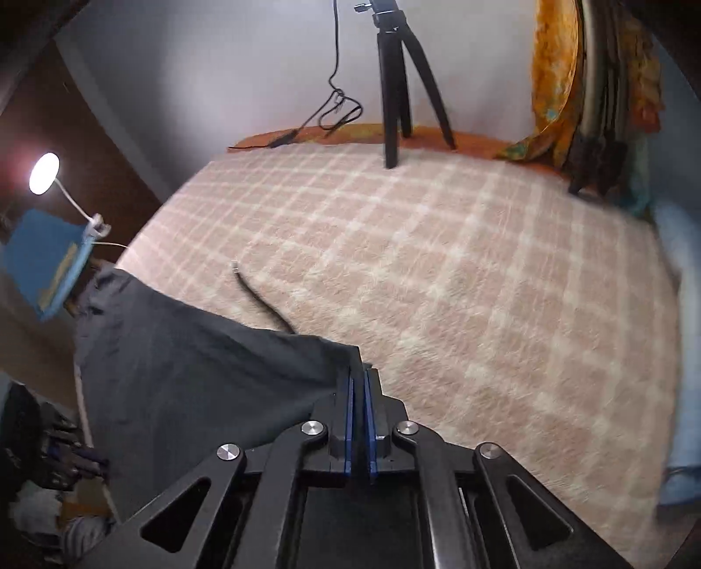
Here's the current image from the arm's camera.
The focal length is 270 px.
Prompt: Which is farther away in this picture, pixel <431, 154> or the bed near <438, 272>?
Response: Pixel <431, 154>

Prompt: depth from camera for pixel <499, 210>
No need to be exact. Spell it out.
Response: Eight inches

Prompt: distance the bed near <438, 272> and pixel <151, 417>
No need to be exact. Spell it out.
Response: Ten inches

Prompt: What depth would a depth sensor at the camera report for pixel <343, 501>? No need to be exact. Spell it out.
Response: Four inches

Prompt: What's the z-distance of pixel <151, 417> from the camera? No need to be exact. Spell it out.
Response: Seven inches

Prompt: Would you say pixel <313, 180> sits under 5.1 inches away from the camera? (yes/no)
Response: No

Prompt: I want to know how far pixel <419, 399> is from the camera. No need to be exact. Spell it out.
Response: Six inches

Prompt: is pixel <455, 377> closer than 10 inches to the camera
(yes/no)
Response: Yes

